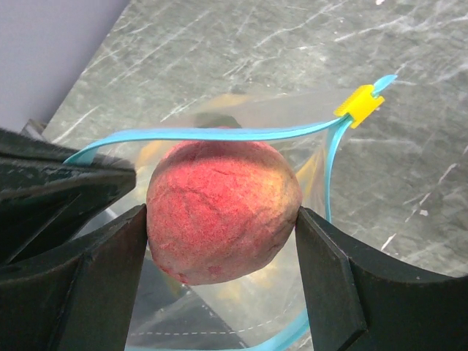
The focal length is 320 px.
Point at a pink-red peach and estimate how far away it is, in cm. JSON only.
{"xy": [224, 191], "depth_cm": 12.3}
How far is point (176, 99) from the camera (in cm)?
45.3
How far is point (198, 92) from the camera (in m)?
0.444
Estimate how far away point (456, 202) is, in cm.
33.8
